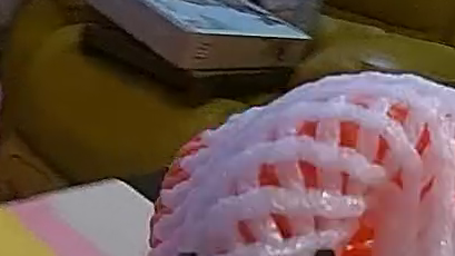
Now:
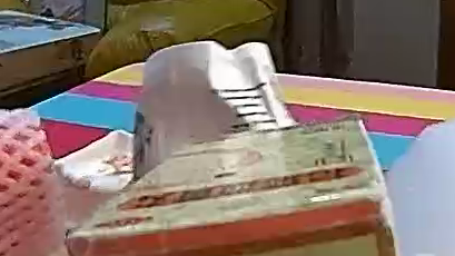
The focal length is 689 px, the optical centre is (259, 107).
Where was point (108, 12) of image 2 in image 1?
[317, 21]
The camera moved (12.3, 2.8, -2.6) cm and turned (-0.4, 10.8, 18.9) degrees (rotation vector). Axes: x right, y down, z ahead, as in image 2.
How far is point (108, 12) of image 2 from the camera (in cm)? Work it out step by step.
Match in image 1: (317, 21)
Lens distortion: small
With the camera's turn undone = (317, 21) rotated by (0.4, -10.8, -18.9) degrees = (157, 23)
Parallax in x = 157 - 108 = 49 px
Pixels from centre = 157 - 259 = -102 px
Depth = (focal length * move right - pixels from centre * move ahead) / parallax = (689 * 12.3 - (-102) * (-2.6)) / 49 = (8474.7 - 265.2) / 49 = 8209.5 / 49 = 167.5 cm
